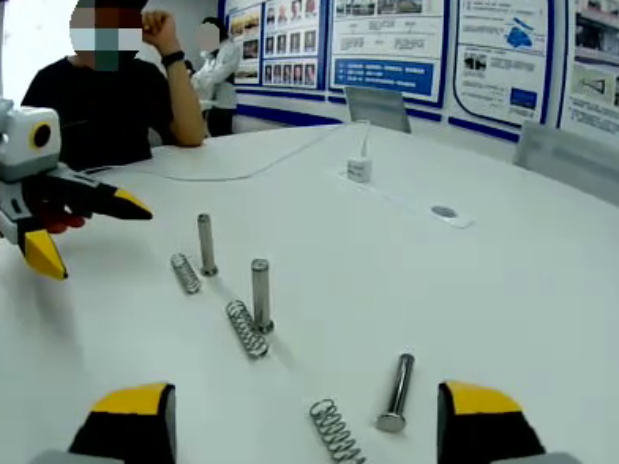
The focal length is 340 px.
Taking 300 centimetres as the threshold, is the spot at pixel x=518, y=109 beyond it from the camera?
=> no
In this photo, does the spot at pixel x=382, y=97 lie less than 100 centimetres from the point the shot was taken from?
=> no
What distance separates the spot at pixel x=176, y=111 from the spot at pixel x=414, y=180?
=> 55.9 centimetres
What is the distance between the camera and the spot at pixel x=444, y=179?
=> 62.4 centimetres
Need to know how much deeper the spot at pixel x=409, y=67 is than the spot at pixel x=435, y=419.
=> 199.5 centimetres
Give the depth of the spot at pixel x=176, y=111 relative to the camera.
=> 71.1 centimetres
